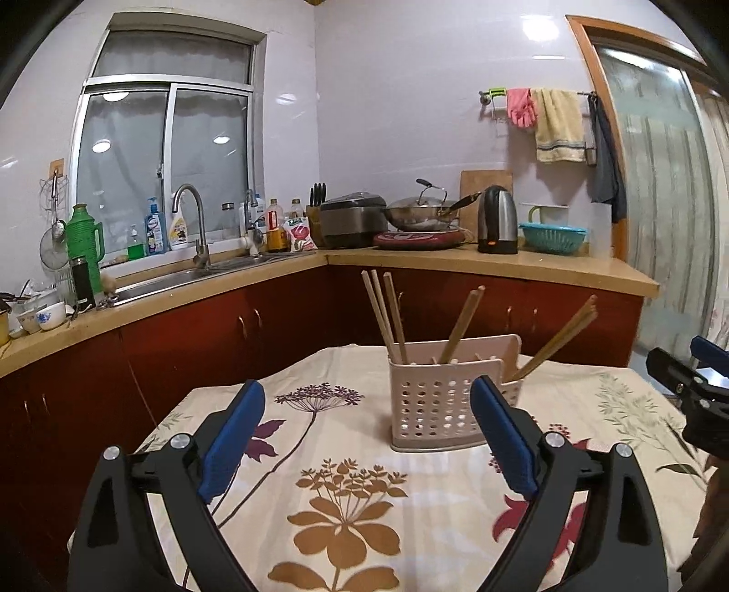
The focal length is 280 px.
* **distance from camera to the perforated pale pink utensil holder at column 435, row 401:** 32.7 centimeters
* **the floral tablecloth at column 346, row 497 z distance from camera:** 28.4 centimeters
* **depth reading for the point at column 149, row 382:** 56.6 centimeters
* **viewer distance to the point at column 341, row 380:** 57.7 centimeters
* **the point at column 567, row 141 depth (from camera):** 76.0 centimeters
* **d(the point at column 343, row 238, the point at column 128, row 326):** 89.4 centimeters
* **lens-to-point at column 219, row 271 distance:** 87.2 centimeters
